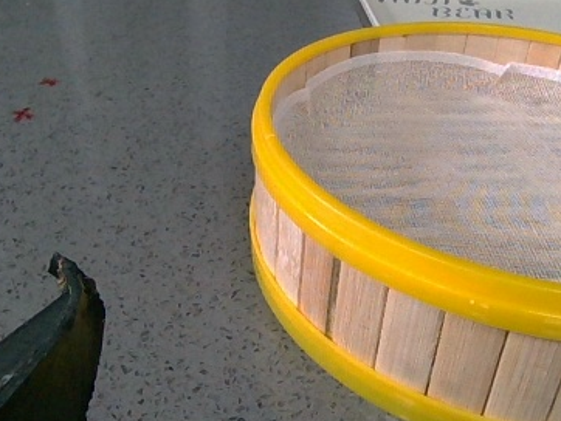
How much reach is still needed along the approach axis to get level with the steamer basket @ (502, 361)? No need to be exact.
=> Estimated 5 centimetres.
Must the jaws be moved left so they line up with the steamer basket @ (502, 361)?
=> no
